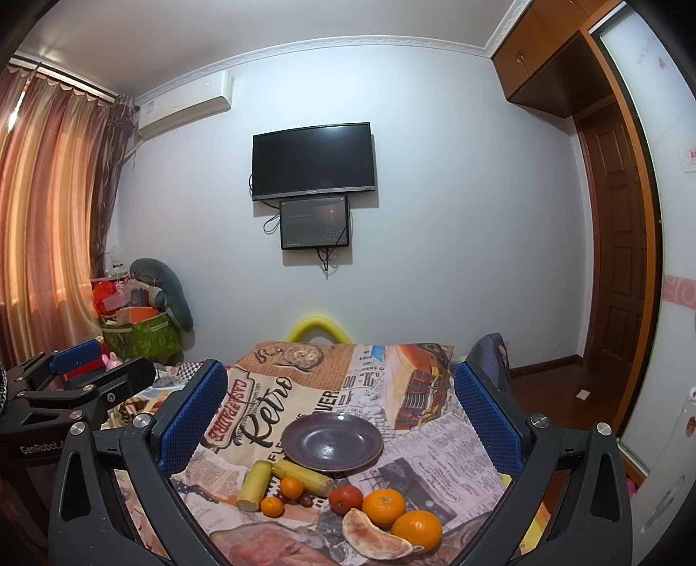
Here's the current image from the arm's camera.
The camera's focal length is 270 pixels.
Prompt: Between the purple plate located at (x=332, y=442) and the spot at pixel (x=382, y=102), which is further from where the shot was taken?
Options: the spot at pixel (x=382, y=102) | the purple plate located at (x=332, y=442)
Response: the spot at pixel (x=382, y=102)

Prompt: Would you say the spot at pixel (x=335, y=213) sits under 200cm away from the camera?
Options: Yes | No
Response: Yes

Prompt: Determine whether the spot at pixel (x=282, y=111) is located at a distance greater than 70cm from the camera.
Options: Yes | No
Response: Yes

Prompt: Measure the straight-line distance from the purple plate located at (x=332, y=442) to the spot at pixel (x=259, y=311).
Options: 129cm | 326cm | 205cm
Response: 129cm

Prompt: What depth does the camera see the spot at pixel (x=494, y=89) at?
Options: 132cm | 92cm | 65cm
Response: 132cm

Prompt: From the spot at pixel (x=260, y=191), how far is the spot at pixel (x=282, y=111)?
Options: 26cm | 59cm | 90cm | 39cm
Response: 59cm

